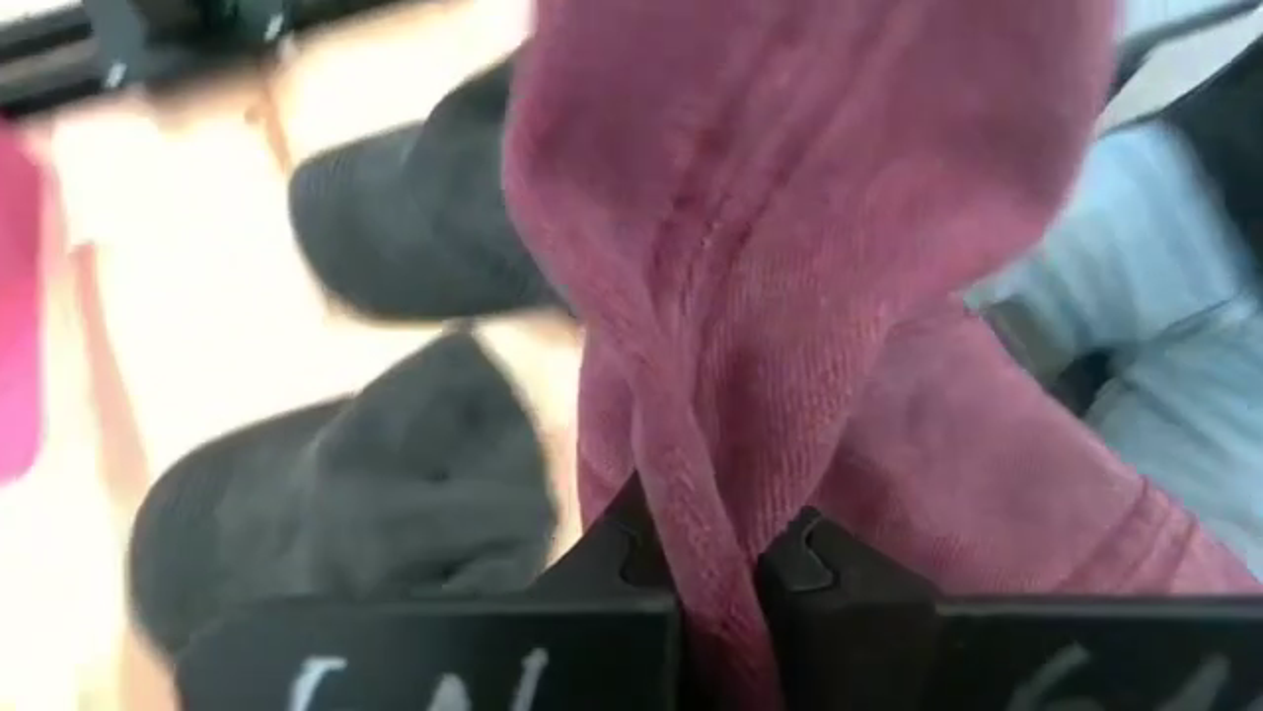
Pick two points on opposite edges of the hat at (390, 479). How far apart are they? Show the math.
Actual span ~ 19.8 cm
Edges: (132, 530), (539, 450)
Span in the image = sqrt((539 - 132)**2 + (530 - 450)**2) = 415 px
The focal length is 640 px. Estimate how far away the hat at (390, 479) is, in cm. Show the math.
Distance = focal length * actual span / span in the image = 640 * 19.8 / 415 = 30.5 cm
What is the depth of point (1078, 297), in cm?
62.5
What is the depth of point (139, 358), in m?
0.38
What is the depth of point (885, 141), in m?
0.11
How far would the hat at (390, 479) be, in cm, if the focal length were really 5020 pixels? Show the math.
Distance = focal length * actual span / span in the image = 5020 * 19.8 / 415 = 239.5 cm
